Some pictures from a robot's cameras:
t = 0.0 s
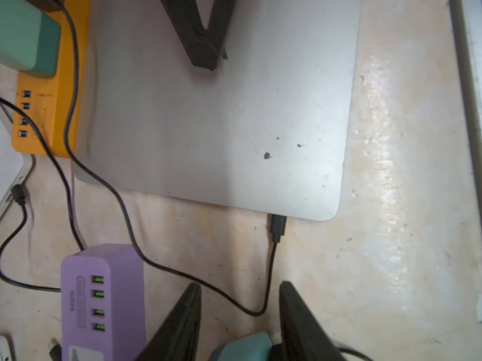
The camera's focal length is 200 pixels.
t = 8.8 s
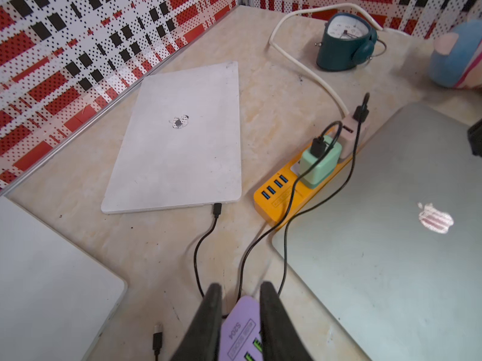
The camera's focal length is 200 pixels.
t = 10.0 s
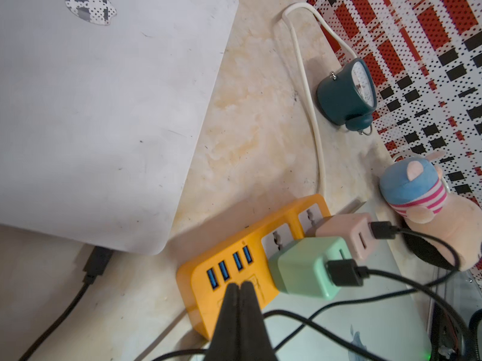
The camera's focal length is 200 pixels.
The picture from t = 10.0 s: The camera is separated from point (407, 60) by 410 millimeters.
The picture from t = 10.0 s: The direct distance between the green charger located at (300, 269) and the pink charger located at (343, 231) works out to 53 millimeters.
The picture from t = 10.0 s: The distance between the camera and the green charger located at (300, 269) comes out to 131 millimeters.
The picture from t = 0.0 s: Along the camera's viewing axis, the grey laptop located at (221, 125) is 137 millimeters out.
